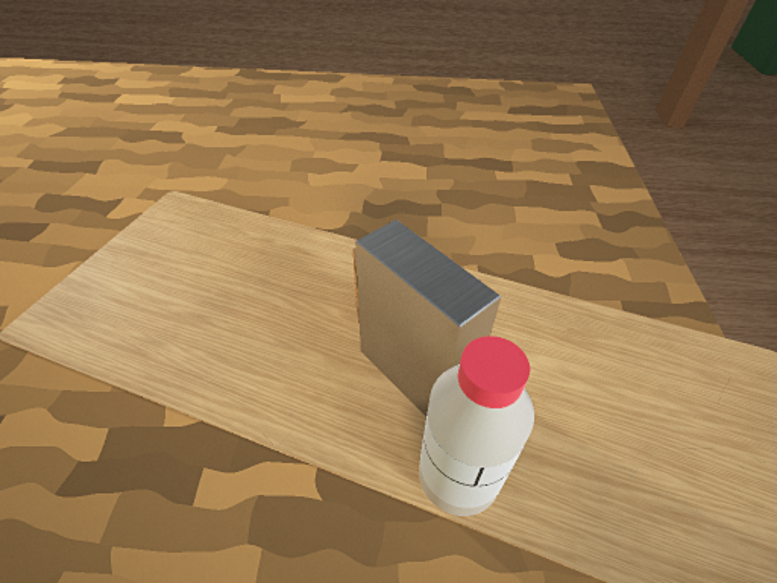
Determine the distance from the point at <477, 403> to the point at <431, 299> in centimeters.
6
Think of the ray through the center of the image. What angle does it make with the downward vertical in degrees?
43
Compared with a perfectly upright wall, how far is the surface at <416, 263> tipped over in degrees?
90
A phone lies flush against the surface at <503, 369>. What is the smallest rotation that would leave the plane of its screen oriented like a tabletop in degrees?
0
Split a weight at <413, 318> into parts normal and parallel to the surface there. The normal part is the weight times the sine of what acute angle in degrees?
0
